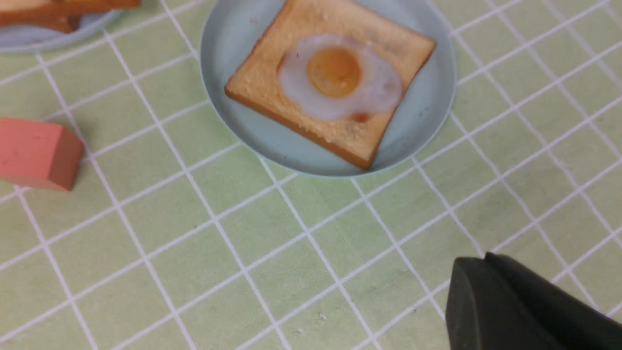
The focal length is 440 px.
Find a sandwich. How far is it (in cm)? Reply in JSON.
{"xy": [324, 74], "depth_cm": 31.7}
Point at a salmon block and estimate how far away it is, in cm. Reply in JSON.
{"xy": [42, 148], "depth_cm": 26.3}
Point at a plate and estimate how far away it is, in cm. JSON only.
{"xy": [240, 18], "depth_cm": 35.1}
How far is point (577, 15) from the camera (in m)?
0.405
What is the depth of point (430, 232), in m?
0.311
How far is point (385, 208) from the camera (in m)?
0.313
